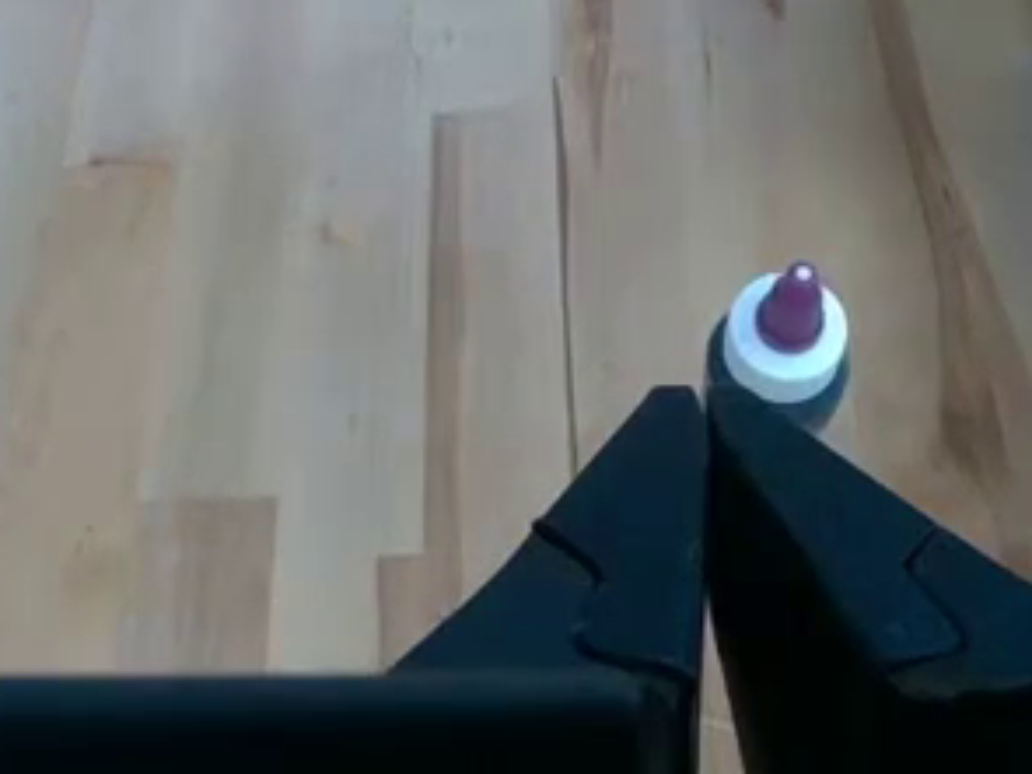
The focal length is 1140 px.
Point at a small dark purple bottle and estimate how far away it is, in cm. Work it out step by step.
Position in the image: (778, 351)
Edge pixels: (729, 313), (848, 362)
Apparent size = sqrt((848 - 729)^2 + (362 - 313)^2) = 129 px
True size: about 2.9 cm
Depth = focal length * true size / apparent size = 1140 * 2.9 / 129 = 25.6 cm
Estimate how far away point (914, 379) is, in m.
0.353
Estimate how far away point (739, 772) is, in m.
0.301
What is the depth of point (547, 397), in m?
0.354
